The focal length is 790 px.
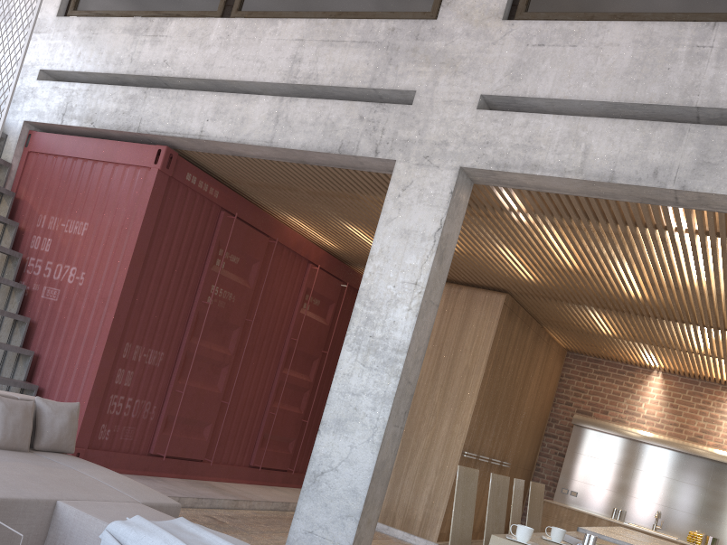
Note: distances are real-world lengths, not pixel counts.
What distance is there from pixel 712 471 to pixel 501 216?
6768 millimetres

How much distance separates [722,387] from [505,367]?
4.02 metres

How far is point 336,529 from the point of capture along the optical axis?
555 cm

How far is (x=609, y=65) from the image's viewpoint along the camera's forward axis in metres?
5.69

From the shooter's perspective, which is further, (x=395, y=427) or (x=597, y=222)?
(x=597, y=222)

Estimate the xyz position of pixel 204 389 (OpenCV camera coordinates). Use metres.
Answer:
(-1.72, 1.26, 8.44)

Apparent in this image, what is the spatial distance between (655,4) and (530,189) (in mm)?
1456

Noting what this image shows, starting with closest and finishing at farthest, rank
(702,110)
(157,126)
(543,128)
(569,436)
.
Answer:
1. (702,110)
2. (543,128)
3. (157,126)
4. (569,436)

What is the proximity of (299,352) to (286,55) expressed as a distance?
4177 mm

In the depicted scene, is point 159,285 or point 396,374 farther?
point 159,285

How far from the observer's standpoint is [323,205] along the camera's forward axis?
8228 millimetres

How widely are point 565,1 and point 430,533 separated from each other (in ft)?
19.5

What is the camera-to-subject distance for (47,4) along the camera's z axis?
28.1ft

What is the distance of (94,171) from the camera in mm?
7787

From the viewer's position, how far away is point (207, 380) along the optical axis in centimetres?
850

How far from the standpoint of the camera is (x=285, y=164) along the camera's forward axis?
23.5 ft

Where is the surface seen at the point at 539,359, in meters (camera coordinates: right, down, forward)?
(2.56, 1.27, 11.59)

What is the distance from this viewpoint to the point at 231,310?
28.4 feet

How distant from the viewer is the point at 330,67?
6.73 metres

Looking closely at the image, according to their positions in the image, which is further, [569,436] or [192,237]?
[569,436]

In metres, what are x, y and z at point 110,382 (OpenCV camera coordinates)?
(-2.37, 1.03, 7.27)

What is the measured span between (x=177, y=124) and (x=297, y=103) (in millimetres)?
1242

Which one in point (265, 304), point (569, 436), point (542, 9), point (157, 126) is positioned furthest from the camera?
point (569, 436)
